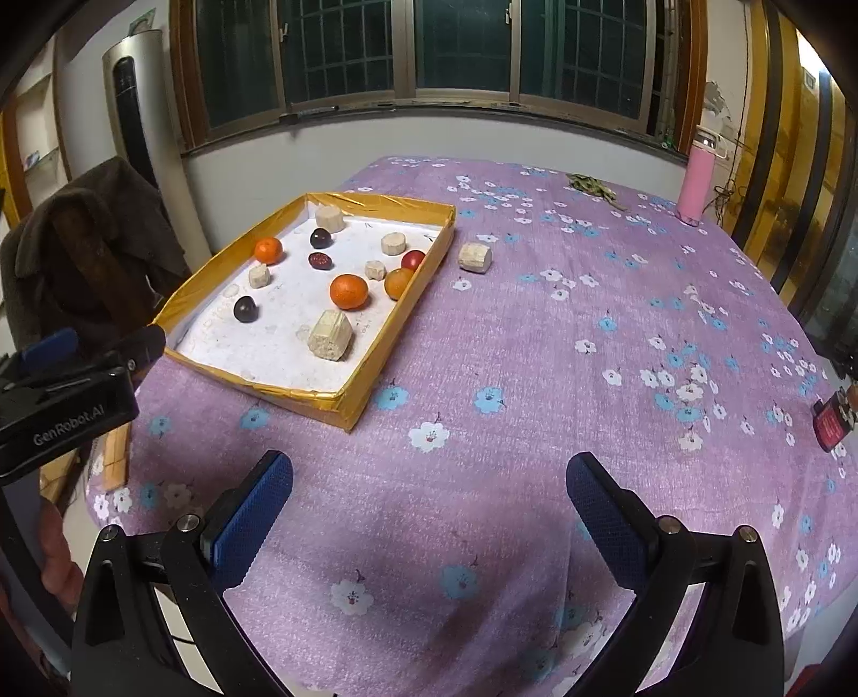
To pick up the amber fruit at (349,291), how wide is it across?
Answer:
0.04m
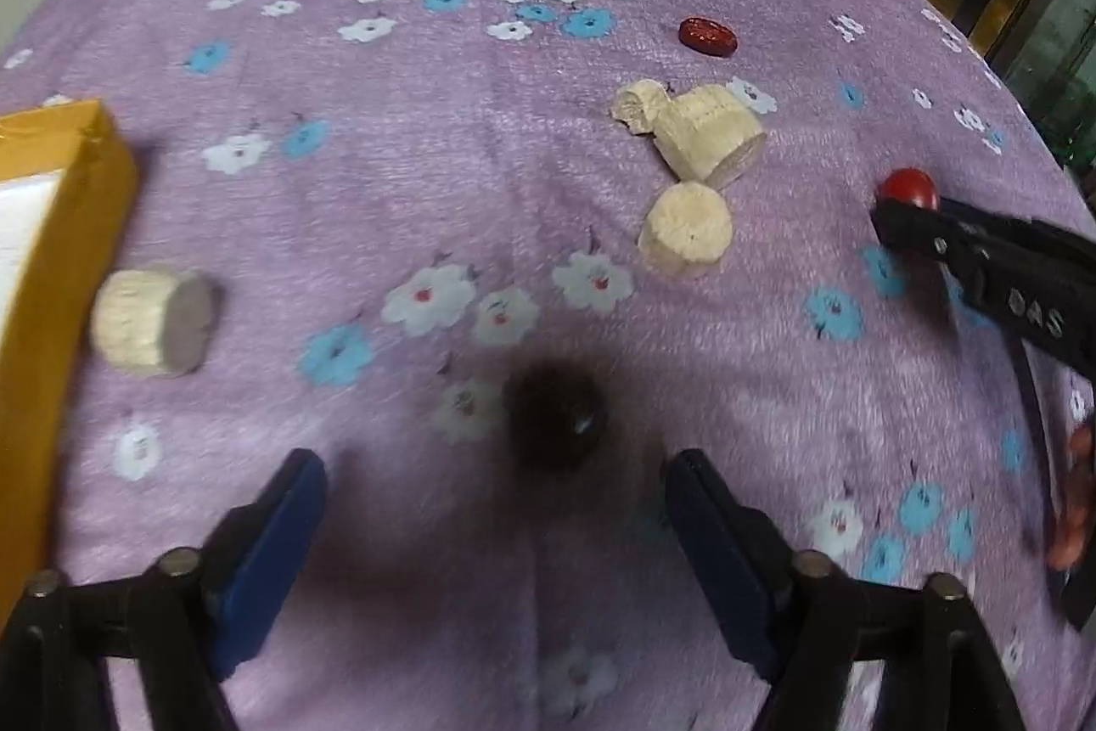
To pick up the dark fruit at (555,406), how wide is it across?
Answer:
0.03m
